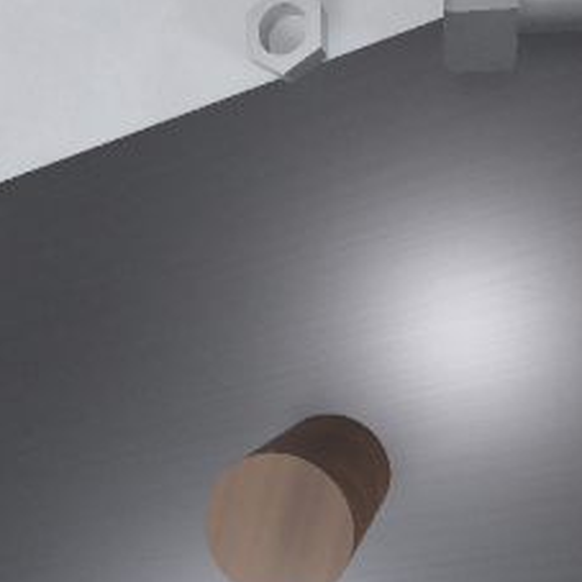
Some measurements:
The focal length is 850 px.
the nut seen at (278, 11)/the cylinder seen at (298, 508) closer to camera	The cylinder.
measured distance the nut seen at (278, 11) to the cylinder seen at (298, 508)	13.0cm.
the point at (506, 432)–the point at (306, 188) distance	8.2cm.
the point at (457, 337) depth (from camera)	22.5cm.
the point at (457, 337)–the point at (160, 221) distance	8.8cm.
d(the point at (73, 298), the point at (198, 573))	9.0cm.
